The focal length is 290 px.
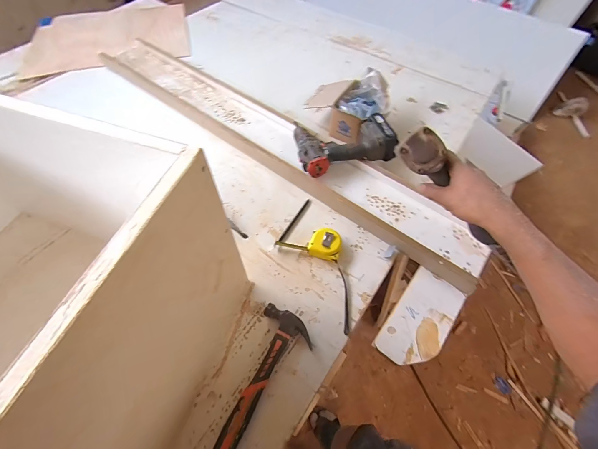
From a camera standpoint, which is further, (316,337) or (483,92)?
(483,92)

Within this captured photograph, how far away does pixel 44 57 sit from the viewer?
1.003 metres

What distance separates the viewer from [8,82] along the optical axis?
0.940 metres

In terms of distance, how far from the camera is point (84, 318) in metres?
0.202

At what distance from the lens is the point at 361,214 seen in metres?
0.652

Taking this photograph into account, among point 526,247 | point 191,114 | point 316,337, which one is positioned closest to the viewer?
point 526,247

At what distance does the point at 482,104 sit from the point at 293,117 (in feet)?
2.010

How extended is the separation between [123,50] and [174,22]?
285mm

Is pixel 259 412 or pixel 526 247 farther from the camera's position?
pixel 259 412

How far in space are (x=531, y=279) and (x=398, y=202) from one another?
0.362 meters

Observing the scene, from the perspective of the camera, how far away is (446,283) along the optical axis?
59.1 centimetres

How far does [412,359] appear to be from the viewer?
51.5cm

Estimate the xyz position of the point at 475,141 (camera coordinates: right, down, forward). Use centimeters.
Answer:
(93.7, -43.7, 151.2)

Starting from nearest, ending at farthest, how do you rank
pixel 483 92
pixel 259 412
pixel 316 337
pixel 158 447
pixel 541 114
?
pixel 158 447
pixel 259 412
pixel 316 337
pixel 483 92
pixel 541 114

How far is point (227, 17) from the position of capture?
1.252 meters

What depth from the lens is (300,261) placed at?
610mm

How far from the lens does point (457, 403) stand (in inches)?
45.31

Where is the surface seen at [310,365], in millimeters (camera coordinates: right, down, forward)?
(21, 251, 509)

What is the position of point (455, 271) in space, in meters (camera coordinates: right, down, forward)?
(0.316, 0.094, 0.576)

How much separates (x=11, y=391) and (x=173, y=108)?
77.9cm

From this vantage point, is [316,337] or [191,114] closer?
[316,337]

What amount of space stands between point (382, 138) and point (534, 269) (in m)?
0.437

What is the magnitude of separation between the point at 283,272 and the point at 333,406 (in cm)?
82.5
